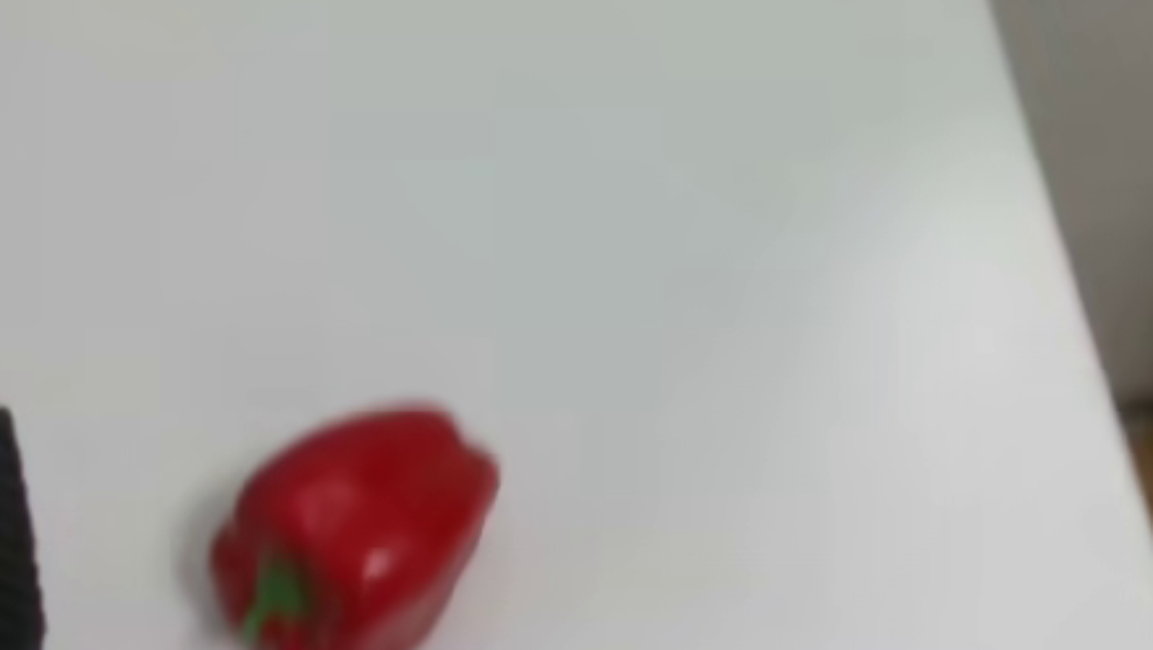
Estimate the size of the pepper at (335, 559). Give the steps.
Real span ≈ 9.2 cm
Opposite edges: (252, 643), (462, 434)
Span in pixels = √((462 − 252)² + (643 − 434)²) = 296 px
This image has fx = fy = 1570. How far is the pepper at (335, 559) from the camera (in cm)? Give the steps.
Depth = focal length × real span ÷ span in pixels = 1570 × 9.2 ÷ 296 = 48.8 cm
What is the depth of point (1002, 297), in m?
0.670
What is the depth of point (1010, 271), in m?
0.682
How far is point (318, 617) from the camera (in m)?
0.476
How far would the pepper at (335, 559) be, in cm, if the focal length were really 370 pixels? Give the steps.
Depth = focal length × real span ÷ span in pixels = 370 × 9.2 ÷ 296 = 11.5 cm
